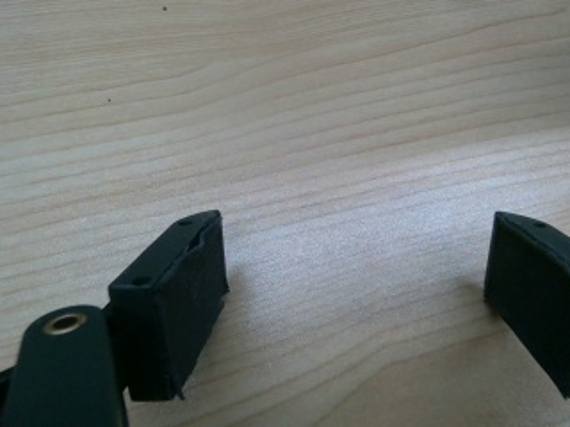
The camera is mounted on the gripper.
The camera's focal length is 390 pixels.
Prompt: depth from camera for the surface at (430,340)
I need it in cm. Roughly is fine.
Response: I'd say 10 centimeters.

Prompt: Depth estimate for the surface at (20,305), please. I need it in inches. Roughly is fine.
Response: 4 inches, roughly.

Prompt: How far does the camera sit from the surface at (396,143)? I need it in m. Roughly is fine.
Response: Its depth is about 0.13 meters.

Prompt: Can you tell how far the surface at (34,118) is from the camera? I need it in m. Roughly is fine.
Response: 0.14 meters from the camera.

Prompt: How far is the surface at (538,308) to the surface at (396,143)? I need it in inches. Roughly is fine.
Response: About 3 inches apart.

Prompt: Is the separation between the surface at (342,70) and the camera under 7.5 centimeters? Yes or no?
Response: no

